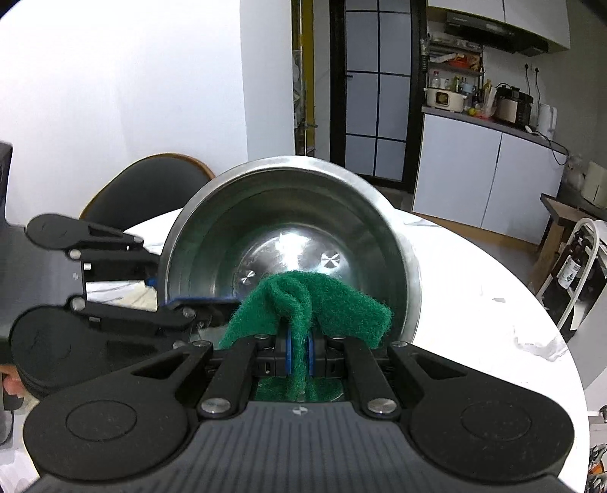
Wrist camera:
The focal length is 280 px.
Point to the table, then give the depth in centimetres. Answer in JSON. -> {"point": [474, 281], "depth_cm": 23.2}
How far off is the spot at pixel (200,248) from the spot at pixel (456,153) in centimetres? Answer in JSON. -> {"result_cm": 172.4}
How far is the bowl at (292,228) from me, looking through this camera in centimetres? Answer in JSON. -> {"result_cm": 18.4}
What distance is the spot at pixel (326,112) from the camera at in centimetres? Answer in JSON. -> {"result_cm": 208.3}
